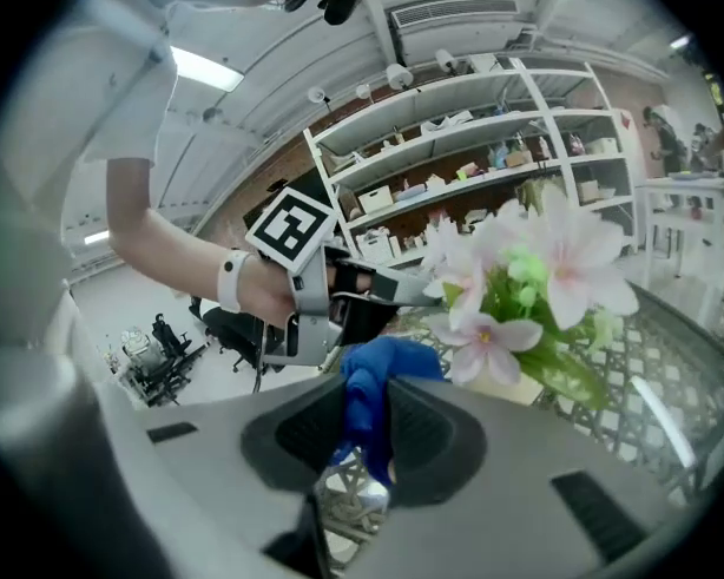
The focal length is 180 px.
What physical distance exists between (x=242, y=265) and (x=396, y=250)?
1437mm

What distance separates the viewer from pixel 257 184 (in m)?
2.288

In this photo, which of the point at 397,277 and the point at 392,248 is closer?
the point at 397,277

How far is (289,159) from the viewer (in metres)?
2.022

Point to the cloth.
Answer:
[376, 369]

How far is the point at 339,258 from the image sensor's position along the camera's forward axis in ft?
0.538

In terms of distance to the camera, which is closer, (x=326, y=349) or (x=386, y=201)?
(x=326, y=349)

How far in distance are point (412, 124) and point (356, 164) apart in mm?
926

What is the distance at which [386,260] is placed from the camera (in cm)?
149.4

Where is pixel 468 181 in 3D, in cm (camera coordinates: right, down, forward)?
(79.2, -80.4, 107.7)

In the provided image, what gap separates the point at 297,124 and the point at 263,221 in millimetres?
2578

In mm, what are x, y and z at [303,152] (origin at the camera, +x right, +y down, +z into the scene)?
(-775, -1797, 1935)

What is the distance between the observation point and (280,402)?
71 millimetres

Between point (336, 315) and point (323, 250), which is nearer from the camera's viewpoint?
point (323, 250)

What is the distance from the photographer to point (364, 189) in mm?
1862

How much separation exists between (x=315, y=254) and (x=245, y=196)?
3311 millimetres

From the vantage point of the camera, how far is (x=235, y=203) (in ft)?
8.315

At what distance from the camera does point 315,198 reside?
1.644 m
